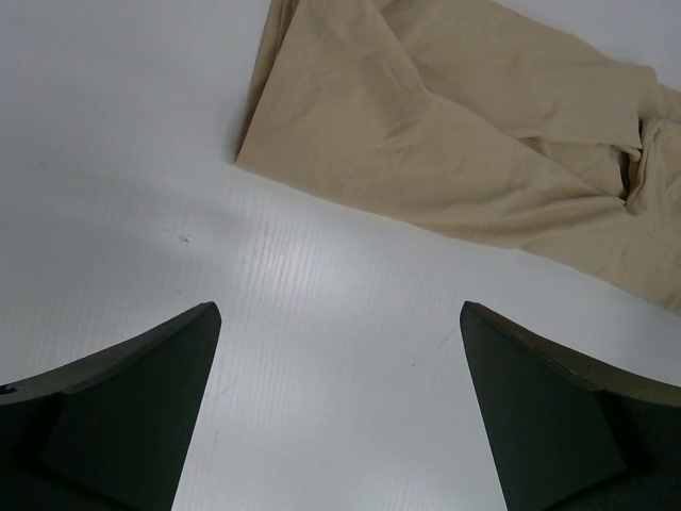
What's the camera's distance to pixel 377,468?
35.1 centimetres
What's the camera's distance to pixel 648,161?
39.7 centimetres
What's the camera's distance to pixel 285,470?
31.8 centimetres
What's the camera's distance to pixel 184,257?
26.9 centimetres
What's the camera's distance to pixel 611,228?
39.2 centimetres
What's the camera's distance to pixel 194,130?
26.0 centimetres
